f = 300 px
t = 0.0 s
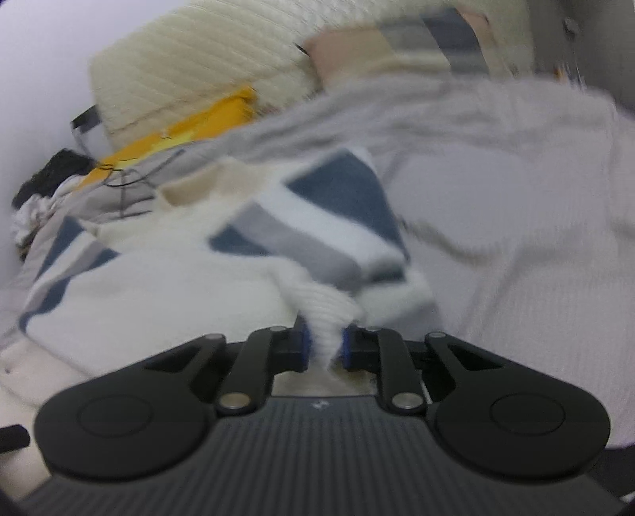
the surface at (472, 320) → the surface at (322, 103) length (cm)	55.1
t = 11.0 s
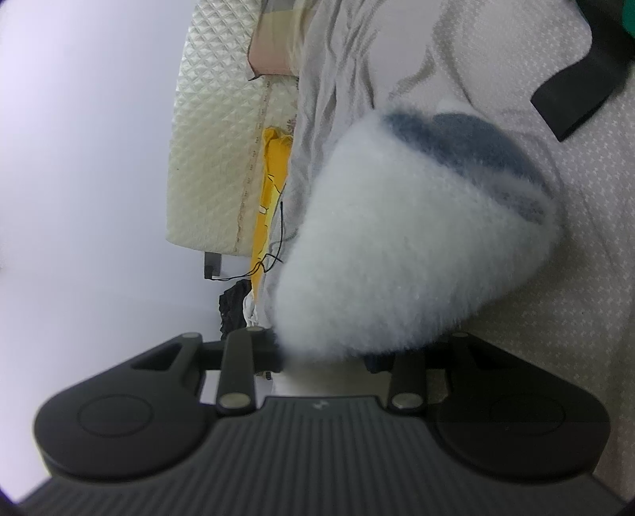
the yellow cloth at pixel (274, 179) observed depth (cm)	91.8
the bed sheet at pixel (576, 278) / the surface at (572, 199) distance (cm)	4.0
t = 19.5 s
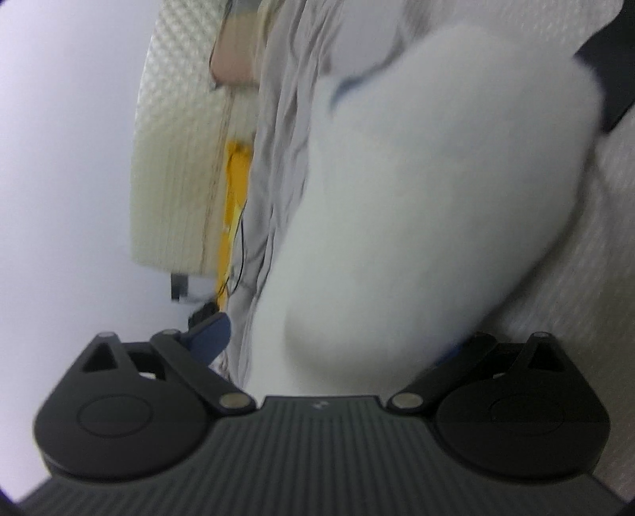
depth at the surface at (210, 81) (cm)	80.1
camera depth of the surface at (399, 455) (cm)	4.1
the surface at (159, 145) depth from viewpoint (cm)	93.3
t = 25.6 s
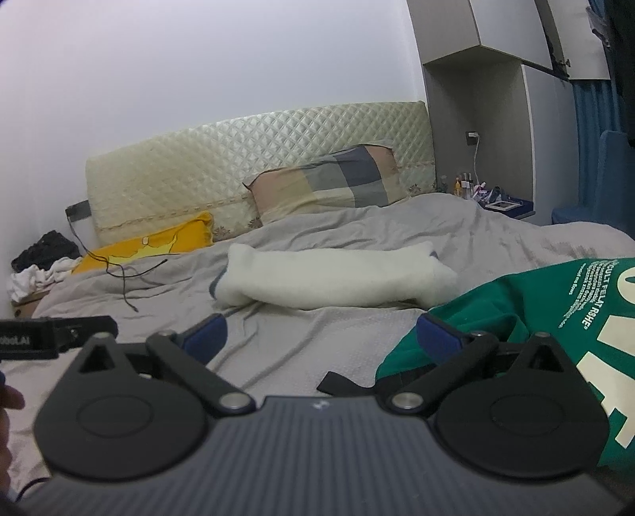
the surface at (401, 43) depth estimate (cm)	141.1
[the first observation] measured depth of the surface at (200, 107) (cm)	85.8
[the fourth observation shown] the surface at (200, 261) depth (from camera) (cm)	83.1
